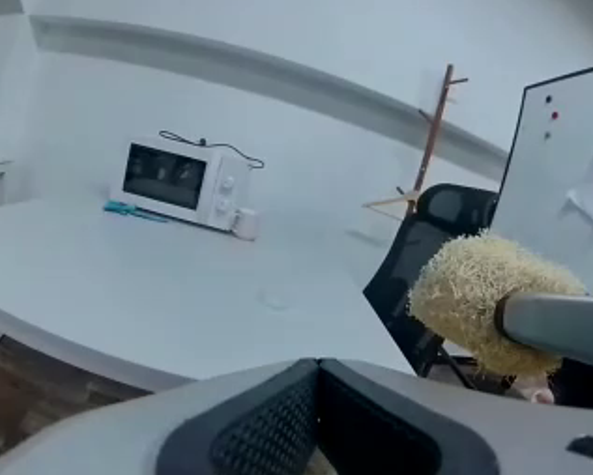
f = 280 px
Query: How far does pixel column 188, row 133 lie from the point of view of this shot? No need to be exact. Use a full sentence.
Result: In this image, the depth of pixel column 188, row 133 is roughly 125 cm.
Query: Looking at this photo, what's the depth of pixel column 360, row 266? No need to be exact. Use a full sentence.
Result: From where the picture was taken, pixel column 360, row 266 is about 149 cm away.
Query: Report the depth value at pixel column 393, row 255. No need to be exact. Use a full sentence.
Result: The camera's distance to pixel column 393, row 255 comes out to 108 cm.
